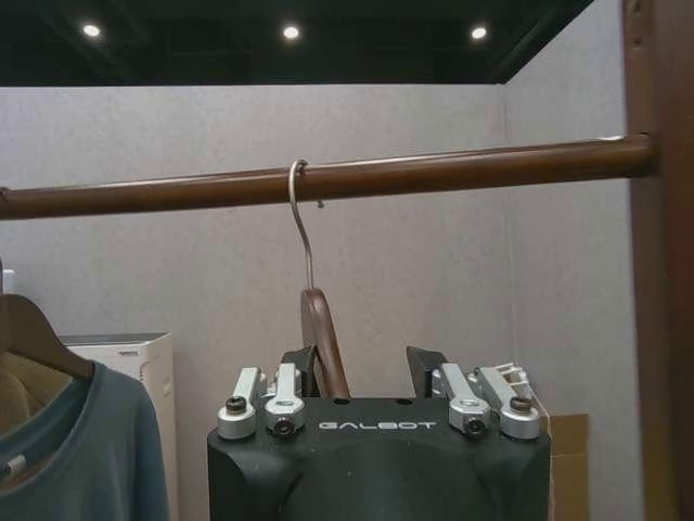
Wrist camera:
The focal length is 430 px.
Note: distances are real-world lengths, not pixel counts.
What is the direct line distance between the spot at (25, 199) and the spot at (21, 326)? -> approx. 12.5 centimetres
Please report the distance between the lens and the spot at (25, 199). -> approx. 32.6 centimetres
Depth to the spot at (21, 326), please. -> approx. 37.8 centimetres
